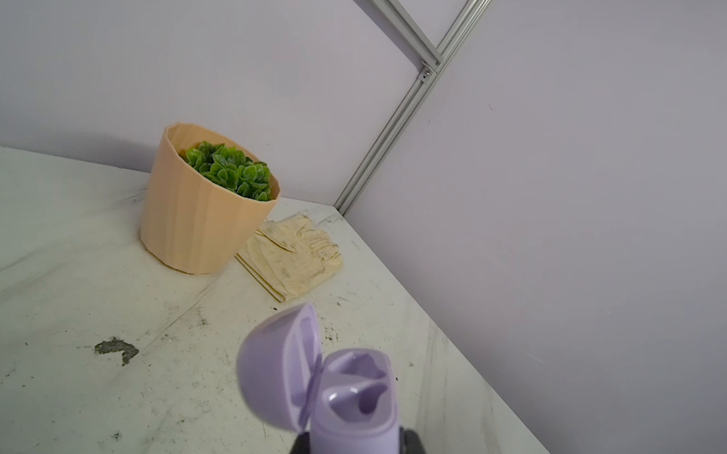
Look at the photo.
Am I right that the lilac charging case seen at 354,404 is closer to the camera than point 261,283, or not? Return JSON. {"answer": true}
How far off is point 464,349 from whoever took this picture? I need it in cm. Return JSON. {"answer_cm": 79.8}
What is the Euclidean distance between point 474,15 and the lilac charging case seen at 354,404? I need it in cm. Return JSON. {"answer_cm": 88.2}
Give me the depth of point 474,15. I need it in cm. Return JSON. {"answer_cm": 80.2}
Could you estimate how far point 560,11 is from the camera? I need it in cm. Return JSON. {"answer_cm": 72.9}
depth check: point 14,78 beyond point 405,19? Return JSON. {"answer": false}
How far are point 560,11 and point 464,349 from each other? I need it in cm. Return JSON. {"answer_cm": 65.7}
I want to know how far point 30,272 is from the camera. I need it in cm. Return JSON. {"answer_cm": 31.3}
